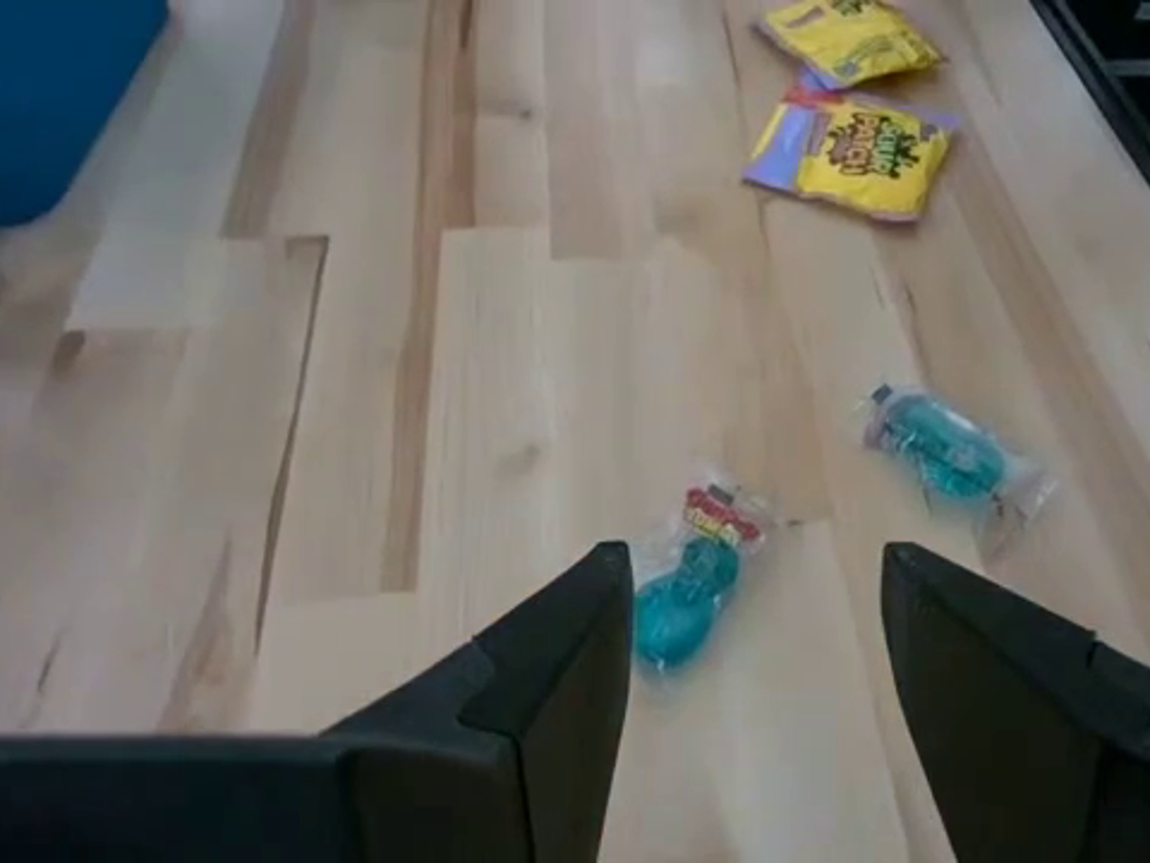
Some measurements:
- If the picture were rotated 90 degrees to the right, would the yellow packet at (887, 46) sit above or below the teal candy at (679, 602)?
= below
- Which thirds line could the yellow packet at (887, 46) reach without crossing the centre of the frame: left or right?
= right
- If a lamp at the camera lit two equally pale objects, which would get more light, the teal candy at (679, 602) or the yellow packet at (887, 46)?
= the teal candy
